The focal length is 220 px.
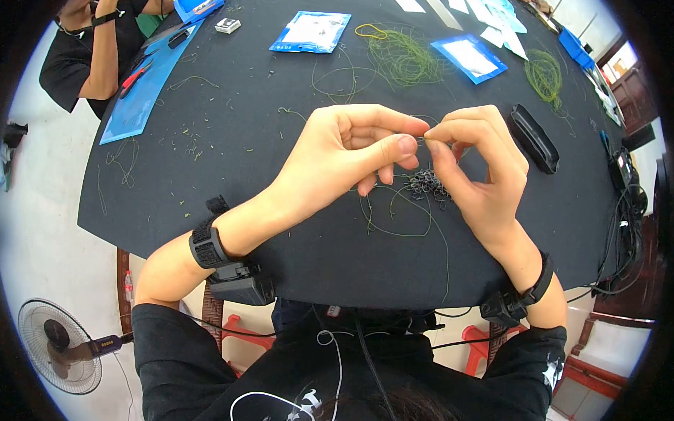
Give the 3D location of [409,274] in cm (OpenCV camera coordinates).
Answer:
(7.6, 6.7, 21.7)

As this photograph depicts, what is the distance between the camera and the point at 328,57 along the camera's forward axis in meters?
0.26

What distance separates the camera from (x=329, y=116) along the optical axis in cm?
14.2

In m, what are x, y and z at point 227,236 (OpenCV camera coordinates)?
(-0.086, 0.021, 0.158)

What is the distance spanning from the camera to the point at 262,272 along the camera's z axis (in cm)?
22.3

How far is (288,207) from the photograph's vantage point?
0.15m

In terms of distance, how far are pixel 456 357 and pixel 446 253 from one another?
101.2 cm

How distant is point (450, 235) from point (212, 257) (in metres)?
0.23

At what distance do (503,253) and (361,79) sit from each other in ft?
0.85

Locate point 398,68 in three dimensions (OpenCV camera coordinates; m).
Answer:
(0.085, -0.196, 0.251)

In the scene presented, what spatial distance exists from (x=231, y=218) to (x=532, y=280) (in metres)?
0.30

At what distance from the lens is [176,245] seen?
17.1cm

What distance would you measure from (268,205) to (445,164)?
0.13m

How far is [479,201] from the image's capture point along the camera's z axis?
0.450 ft

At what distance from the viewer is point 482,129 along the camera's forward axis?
0.11 meters

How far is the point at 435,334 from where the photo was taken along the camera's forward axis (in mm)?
892

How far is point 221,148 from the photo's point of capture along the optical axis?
0.808 ft
